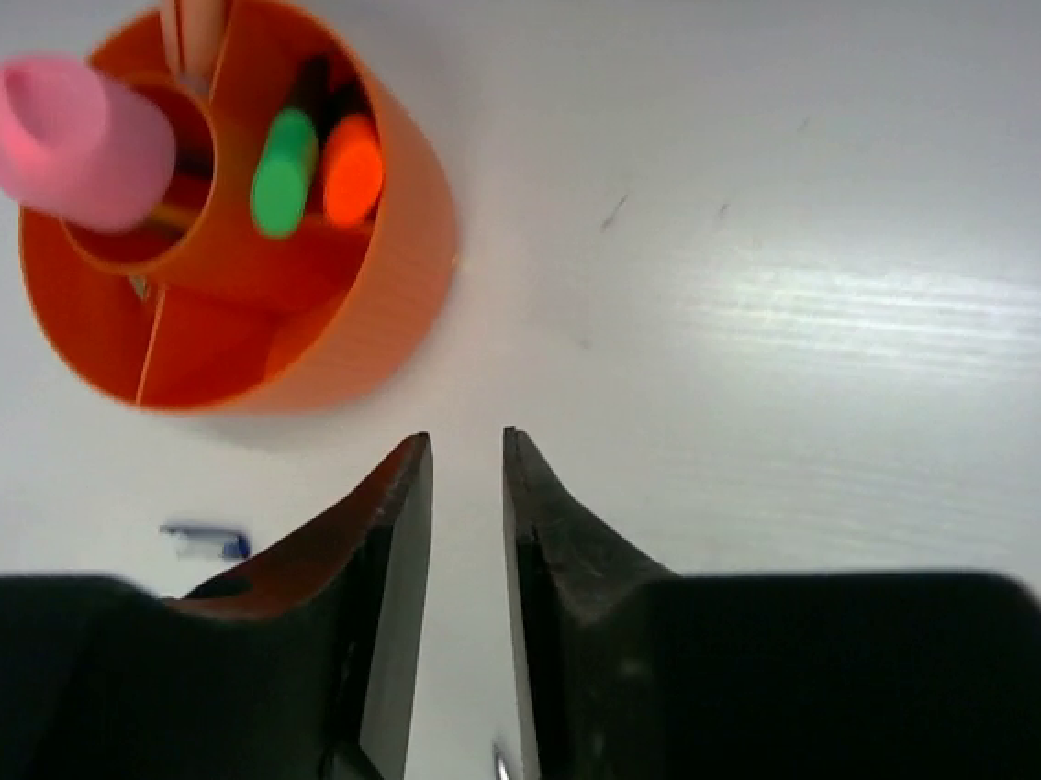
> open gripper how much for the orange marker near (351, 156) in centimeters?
1.9 cm.
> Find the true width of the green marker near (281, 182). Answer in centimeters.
1.6 cm.
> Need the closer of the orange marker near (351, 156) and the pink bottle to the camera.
The pink bottle.
